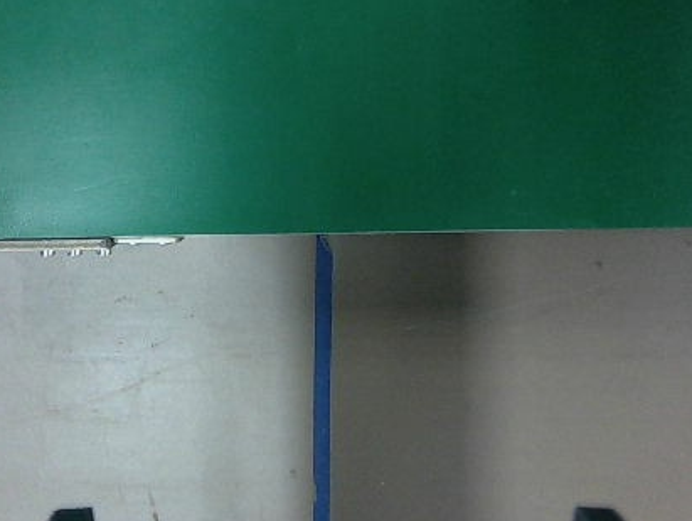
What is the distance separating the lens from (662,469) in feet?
1.64

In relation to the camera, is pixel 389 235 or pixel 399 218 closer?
pixel 399 218

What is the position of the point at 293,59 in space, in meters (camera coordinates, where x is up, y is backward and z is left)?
(0.096, -0.371, 0.025)

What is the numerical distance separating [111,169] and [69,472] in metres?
0.21

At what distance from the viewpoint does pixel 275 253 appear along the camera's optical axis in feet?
1.50

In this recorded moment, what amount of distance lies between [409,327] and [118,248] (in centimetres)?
17.9

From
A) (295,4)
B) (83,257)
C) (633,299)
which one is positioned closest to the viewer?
(295,4)

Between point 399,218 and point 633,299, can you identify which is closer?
point 399,218

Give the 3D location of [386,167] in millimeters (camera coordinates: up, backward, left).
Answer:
(45, -383, -19)

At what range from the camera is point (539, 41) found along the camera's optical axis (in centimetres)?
37.9

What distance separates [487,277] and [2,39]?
0.29 meters

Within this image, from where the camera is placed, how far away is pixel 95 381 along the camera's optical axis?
1.516 feet

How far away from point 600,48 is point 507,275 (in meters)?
0.14

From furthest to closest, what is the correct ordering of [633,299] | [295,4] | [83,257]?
1. [633,299]
2. [83,257]
3. [295,4]

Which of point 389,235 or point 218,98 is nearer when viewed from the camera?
point 218,98

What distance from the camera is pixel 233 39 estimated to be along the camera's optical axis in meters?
0.37

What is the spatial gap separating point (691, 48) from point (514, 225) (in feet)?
0.39

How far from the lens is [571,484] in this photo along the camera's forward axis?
49.7 centimetres

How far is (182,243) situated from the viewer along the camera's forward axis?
17.78 inches

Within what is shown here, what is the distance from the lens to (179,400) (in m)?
0.47

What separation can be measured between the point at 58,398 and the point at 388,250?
218 mm

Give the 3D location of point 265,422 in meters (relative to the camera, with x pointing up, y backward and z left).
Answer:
(-0.098, -0.475, 0.049)

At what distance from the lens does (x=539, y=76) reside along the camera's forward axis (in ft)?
1.25
